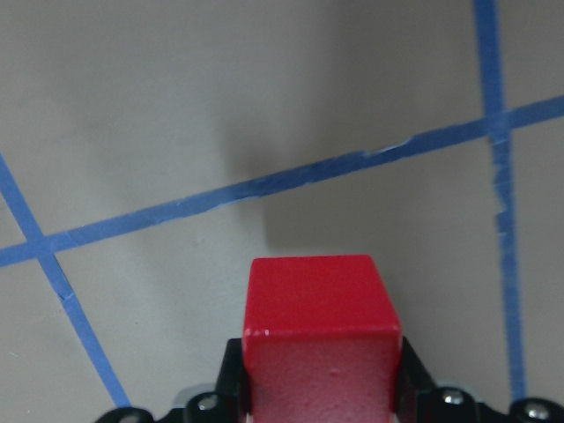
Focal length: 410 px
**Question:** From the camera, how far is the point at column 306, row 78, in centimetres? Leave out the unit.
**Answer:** 18.7

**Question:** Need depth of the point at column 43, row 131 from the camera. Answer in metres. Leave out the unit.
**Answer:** 0.195

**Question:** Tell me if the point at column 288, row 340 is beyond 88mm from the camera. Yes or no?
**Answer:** yes

